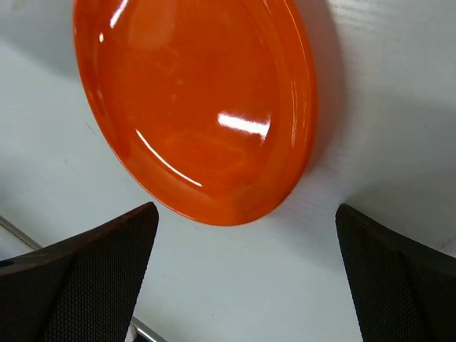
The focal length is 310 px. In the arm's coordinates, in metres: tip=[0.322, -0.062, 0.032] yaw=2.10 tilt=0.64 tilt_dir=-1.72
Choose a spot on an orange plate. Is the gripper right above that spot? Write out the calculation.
Orange plate: at (198, 71)
Spot straight below the gripper: (257, 199)
Offset right in the picture ≈ -0.035 m
Offset up in the picture ≈ 0.060 m
Picture right, in the arm's axes = (cos(yaw), sin(yaw)) = (cos(2.10), sin(2.10)) = (-0.505, 0.863)
Picture up, in the arm's axes = (-sin(yaw), cos(yaw)) = (-0.863, -0.505)
Move = offset right · picture right + offset up · picture up = -0.035 · (-0.505, 0.863) + 0.060 · (-0.863, -0.505) = (-0.034, -0.061) m
Target = tip + move = (0.322, -0.062) + (-0.034, -0.061) = (0.288, -0.123) m
Length of the move = √((-0.034)² + (-0.061)²) = 0.070 m
Lined up (within 0.02 m)? 0.070 ≥ 0.02, so no
